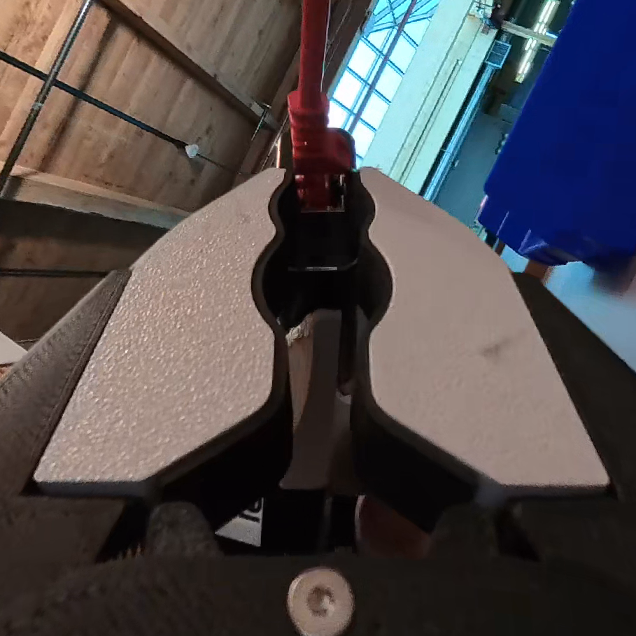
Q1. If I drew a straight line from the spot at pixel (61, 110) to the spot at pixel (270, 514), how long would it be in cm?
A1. Approximately 382.8cm

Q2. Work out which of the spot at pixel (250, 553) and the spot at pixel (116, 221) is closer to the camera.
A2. The spot at pixel (250, 553)

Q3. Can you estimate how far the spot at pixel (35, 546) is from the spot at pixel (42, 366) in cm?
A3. Approximately 2.5cm

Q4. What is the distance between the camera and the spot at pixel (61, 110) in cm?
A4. Approximately 336.0cm

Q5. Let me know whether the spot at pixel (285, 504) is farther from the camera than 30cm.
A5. No

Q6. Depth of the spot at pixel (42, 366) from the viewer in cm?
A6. Approximately 8.0cm

